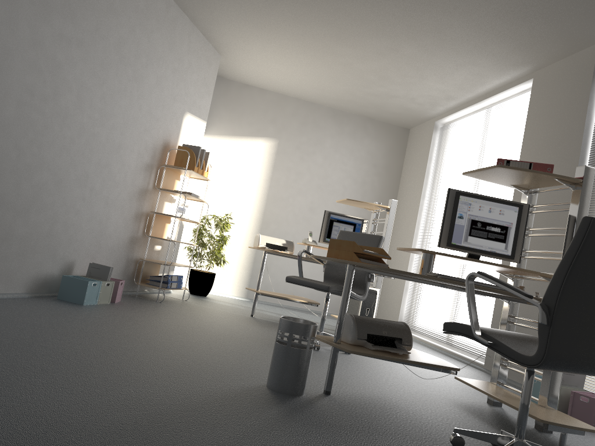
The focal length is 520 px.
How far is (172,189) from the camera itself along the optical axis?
569 centimetres

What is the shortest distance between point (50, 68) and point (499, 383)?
3.84 metres

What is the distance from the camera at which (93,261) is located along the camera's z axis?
15.3ft

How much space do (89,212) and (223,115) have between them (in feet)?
10.4

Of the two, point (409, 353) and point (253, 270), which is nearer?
point (409, 353)

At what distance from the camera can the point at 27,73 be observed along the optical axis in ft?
11.7

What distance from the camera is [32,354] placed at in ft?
7.93

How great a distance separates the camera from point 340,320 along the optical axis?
2813 millimetres

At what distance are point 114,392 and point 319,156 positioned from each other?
5768mm

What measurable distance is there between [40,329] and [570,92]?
15.0 feet

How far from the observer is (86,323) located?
3381 millimetres

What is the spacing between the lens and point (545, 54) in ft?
15.6

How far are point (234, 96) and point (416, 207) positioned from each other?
2.98m

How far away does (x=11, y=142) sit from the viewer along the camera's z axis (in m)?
3.55

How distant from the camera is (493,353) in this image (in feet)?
15.9

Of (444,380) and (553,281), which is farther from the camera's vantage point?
(444,380)

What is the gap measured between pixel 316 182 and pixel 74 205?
3890 millimetres

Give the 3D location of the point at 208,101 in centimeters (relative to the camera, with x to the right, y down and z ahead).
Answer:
(-109, -149, 633)

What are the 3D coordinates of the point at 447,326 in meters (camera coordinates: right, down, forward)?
(0.69, 0.47, 2.37)

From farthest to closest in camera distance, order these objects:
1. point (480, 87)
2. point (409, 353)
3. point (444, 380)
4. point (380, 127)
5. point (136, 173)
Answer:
point (380, 127) → point (480, 87) → point (136, 173) → point (444, 380) → point (409, 353)

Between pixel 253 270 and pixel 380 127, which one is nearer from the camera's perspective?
pixel 253 270

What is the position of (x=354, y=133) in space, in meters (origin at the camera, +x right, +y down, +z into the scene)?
(0.85, -1.33, 7.66)

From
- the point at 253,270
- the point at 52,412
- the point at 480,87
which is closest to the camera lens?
the point at 52,412
